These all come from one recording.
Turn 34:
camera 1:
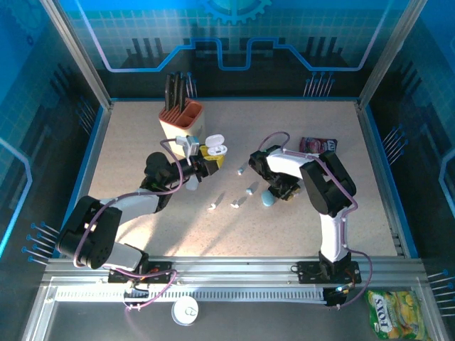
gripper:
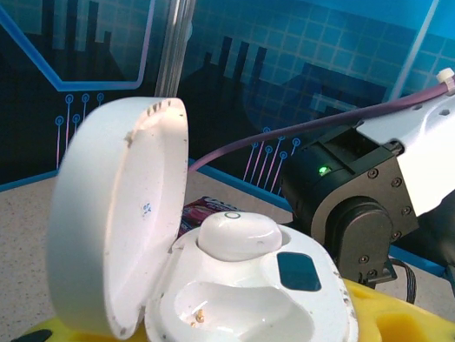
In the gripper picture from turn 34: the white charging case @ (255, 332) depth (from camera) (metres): 0.059
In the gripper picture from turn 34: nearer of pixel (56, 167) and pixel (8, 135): pixel (8, 135)
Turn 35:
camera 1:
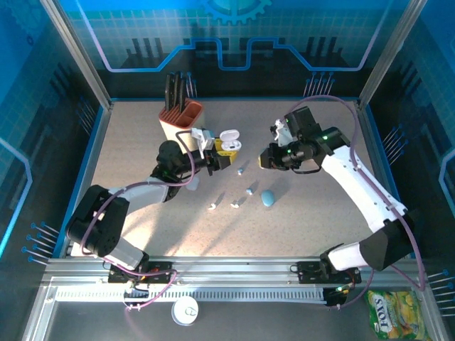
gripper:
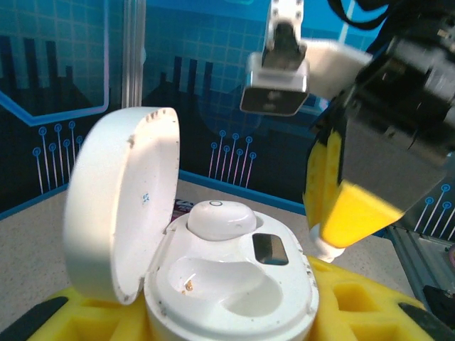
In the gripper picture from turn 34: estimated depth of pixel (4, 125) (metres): 0.542
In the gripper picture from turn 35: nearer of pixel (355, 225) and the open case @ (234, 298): open case @ (234, 298)
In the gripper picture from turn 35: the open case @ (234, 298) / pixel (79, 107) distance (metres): 0.688
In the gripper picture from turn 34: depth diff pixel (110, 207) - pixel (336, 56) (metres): -0.623
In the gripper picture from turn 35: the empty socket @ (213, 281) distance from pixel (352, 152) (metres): 0.110
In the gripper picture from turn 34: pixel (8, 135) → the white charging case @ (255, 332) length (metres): 0.614
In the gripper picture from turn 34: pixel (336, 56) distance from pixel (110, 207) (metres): 0.707
